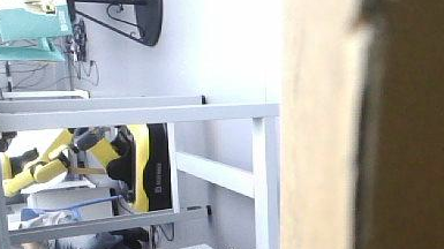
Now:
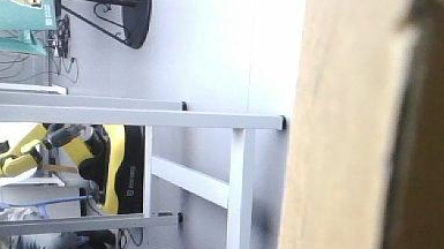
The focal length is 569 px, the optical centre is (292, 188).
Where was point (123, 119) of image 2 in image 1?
[144, 118]
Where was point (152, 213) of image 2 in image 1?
[182, 208]
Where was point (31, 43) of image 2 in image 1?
[50, 50]
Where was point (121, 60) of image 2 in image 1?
[138, 59]
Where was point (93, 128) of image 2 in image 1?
[118, 129]
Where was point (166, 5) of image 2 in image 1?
[177, 0]
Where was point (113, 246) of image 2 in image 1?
[147, 242]
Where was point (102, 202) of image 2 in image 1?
[132, 200]
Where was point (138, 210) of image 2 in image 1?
[168, 206]
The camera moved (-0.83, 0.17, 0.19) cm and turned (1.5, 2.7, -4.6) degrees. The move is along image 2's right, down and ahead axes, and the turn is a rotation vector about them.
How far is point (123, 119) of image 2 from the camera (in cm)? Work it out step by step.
Match in image 1: (144, 118)
Lens distortion: small
With the camera's turn undone = (144, 118) rotated by (-1.5, -2.7, 4.6) degrees = (121, 119)
Shift in x = 121 − 123 = -2 px, too small to triangulate
Depth ≈ 185.7 cm
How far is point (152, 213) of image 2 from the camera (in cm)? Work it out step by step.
Match in image 1: (182, 208)
Lens distortion: small
With the camera's turn undone = (182, 208) rotated by (-1.5, -2.7, 4.6) degrees = (152, 213)
Shift in x = 152 − 152 = 0 px, too small to triangulate
Depth ≈ 306.8 cm
